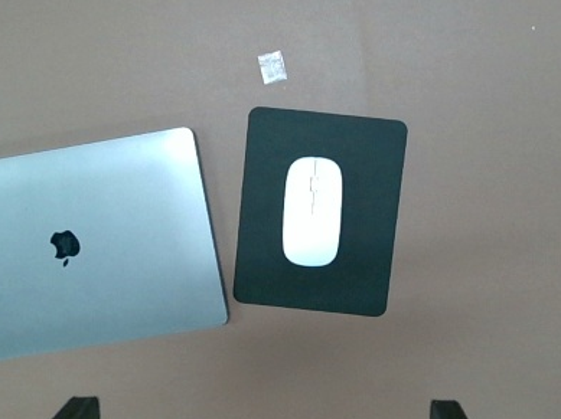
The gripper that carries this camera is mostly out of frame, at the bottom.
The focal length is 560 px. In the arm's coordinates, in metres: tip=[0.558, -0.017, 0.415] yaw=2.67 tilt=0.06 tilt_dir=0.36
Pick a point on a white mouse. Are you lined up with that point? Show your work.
White mouse: pixel (312, 228)
Going straight down, the gripper lands at: (307, 208)
Gap right in the picture ≈ 0.004 m
Gap up in the picture ≈ -0.021 m
Picture right, in the arm's axes = (cos(yaw), sin(yaw)) = (cos(2.67), sin(2.67)) = (-0.891, 0.454)
Picture up, in the arm's axes = (-sin(yaw), cos(yaw)) = (-0.454, -0.891)
Move = gap right * picture right + gap up * picture up = 0.004 * (-0.891, 0.454) + (-0.021) * (-0.454, -0.891) = (0.006, 0.021) m
Target = tip + move = (0.558, -0.017) + (0.006, 0.021) = (0.564, 0.004) m
Distance to move = sqrt(0.006^2 + 0.021^2) = 0.022 m
Lined up (within 0.02 m)? 0.022 >= 0.02, so no
